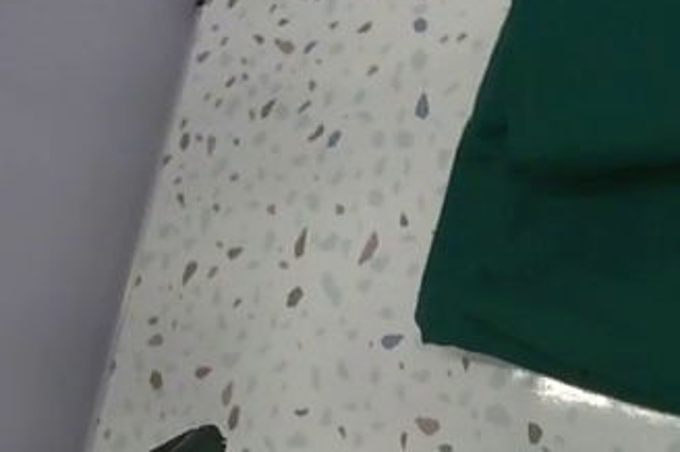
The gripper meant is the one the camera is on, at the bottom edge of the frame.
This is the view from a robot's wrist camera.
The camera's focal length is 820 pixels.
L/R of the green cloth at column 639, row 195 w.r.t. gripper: right
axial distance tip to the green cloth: 29.4 cm
